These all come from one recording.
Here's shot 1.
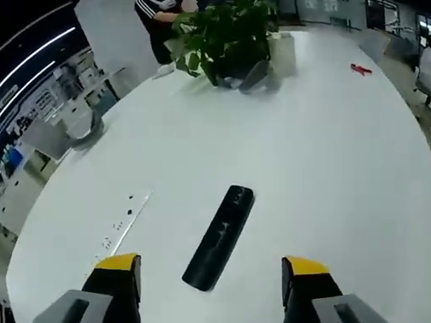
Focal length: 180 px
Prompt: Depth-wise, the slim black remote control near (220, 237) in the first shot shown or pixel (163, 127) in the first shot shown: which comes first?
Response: the slim black remote control near (220, 237) in the first shot shown

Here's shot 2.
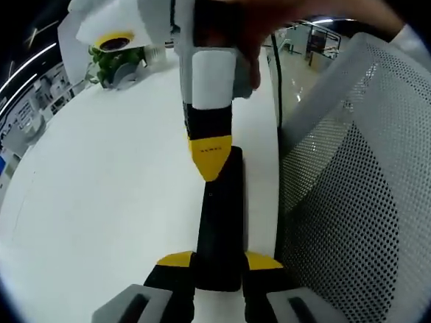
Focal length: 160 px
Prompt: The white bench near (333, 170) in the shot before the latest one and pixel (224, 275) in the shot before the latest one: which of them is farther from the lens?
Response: the white bench near (333, 170) in the shot before the latest one

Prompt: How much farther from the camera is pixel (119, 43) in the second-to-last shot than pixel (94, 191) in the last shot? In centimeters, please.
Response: 177.9cm

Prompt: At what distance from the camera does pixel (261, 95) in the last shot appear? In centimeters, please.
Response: about 31.0cm

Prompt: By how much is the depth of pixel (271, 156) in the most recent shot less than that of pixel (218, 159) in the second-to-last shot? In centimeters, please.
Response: 13.3cm

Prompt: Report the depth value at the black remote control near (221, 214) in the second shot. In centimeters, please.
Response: about 12.8cm

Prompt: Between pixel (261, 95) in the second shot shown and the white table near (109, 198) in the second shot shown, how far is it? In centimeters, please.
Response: about 33.6cm

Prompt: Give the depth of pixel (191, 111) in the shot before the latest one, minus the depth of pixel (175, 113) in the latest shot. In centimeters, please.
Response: 19.6cm

